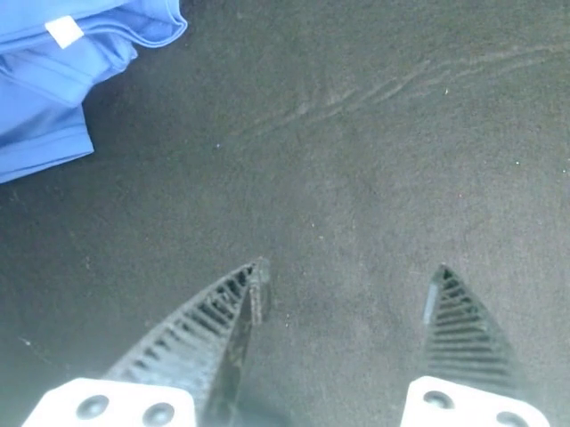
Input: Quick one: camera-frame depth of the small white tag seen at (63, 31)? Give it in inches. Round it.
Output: 8 inches
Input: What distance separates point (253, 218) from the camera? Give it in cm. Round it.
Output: 26 centimetres
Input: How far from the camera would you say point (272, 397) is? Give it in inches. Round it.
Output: 11 inches
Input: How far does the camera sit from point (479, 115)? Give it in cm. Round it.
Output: 25 centimetres
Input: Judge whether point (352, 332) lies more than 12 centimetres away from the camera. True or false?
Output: true
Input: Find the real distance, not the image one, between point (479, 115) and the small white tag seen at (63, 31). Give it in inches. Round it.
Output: 9 inches
